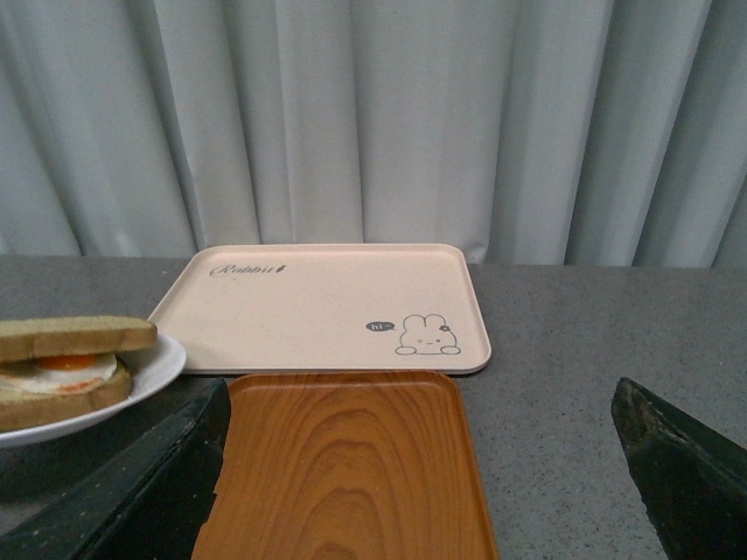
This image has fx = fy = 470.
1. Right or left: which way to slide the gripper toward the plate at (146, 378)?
left
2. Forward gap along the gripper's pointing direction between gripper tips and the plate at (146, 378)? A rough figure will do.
24 cm
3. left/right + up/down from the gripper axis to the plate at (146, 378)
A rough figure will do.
left by 21 cm and down by 21 cm
